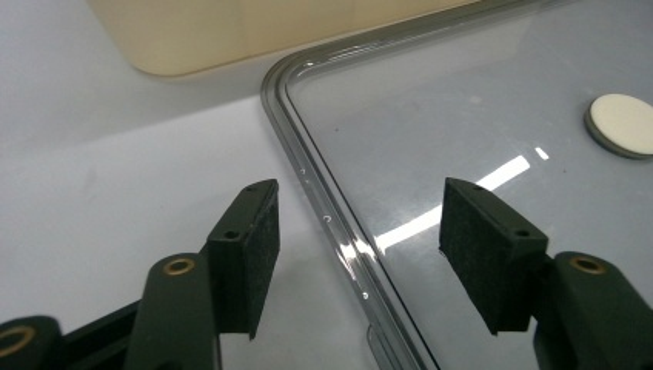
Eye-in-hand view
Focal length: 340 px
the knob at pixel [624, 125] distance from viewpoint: 154 mm
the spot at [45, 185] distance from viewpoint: 131 mm
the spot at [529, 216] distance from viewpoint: 133 mm
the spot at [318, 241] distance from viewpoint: 124 mm
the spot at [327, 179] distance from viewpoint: 138 mm
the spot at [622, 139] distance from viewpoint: 149 mm
